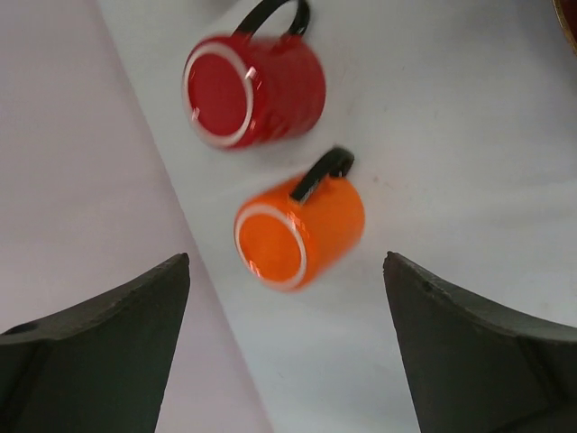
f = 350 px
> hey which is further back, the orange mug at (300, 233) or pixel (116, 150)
Pixel (116, 150) is deeper.
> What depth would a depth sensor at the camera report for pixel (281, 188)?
Approximately 27.4cm.
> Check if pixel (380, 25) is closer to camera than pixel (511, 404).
no
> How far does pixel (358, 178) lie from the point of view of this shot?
Pixel (358, 178) sits about 30.4cm away.
